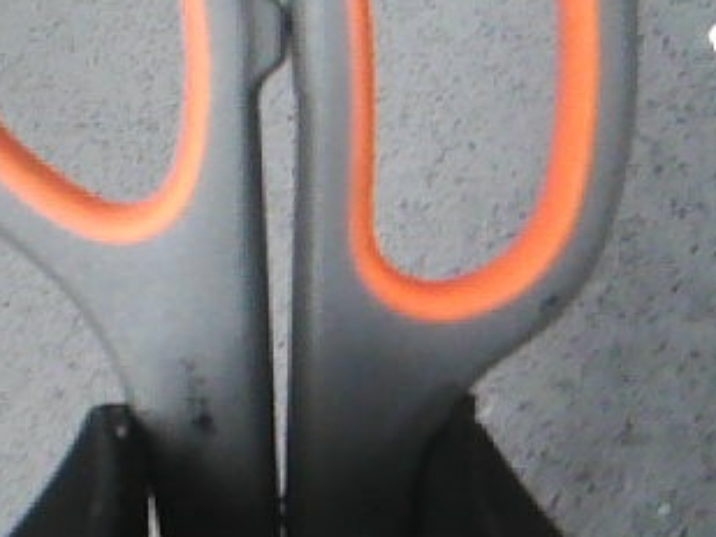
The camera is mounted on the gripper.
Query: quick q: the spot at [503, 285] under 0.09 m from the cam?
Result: no
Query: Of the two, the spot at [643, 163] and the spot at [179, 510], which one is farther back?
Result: Between the spot at [643, 163] and the spot at [179, 510], the greater distance from the camera belongs to the spot at [643, 163].
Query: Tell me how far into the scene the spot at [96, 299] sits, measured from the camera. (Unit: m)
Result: Looking through the camera, the spot at [96, 299] is about 0.103 m away.
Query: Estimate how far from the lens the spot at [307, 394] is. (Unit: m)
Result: The distance from the camera to the spot at [307, 394] is 0.107 m.
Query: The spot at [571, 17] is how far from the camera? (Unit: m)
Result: Relative to the camera, the spot at [571, 17] sits at a depth of 0.108 m.
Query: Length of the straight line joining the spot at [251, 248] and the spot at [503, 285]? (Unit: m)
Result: The spot at [251, 248] and the spot at [503, 285] are 0.024 m apart.
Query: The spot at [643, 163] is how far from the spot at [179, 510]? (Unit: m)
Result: The spot at [179, 510] and the spot at [643, 163] sit about 0.303 m from each other.
